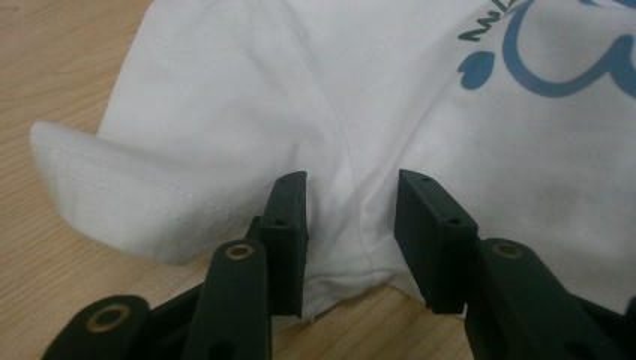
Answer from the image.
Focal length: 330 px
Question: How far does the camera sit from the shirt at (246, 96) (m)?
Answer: 0.112 m

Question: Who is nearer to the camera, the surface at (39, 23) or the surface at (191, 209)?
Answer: The surface at (191, 209)

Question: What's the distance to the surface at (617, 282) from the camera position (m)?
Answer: 0.085 m

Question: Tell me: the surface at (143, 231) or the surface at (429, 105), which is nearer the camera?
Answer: The surface at (143, 231)

